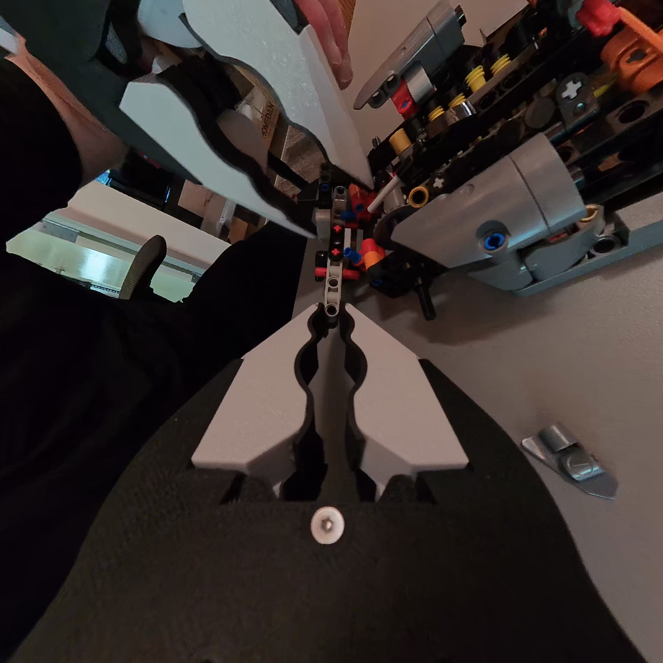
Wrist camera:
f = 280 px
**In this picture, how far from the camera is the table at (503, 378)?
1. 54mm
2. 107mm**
2.

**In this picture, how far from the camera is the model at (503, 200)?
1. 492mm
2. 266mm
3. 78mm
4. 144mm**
3.

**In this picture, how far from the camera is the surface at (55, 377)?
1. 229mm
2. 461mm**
1.

